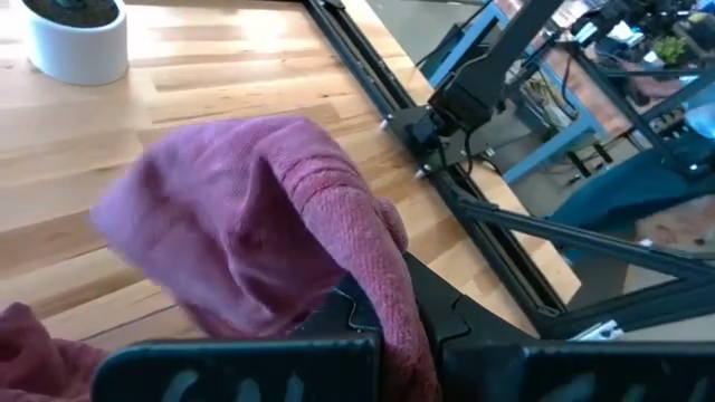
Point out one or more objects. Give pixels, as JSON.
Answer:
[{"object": "maroon hat", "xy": [269, 225]}]

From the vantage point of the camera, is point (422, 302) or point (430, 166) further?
point (430, 166)

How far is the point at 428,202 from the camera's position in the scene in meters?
0.58

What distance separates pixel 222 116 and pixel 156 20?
0.18 meters

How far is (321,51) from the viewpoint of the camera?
64.5 centimetres

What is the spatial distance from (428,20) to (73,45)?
2.62 m

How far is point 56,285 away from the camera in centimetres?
30.9

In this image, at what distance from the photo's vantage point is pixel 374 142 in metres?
0.59

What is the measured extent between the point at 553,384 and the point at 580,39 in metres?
1.71

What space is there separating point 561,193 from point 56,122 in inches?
105.96

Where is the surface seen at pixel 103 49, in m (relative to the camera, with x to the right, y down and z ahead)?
(-0.278, -0.167, 0.387)

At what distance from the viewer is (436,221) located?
56.7 centimetres

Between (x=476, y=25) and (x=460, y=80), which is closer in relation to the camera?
(x=460, y=80)

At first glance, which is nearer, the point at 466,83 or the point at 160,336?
the point at 160,336

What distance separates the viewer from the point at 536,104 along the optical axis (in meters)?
2.41

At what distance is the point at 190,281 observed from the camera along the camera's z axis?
0.504 ft

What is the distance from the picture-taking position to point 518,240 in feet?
2.00

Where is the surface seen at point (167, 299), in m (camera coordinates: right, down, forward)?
(-0.184, 0.091, 0.343)
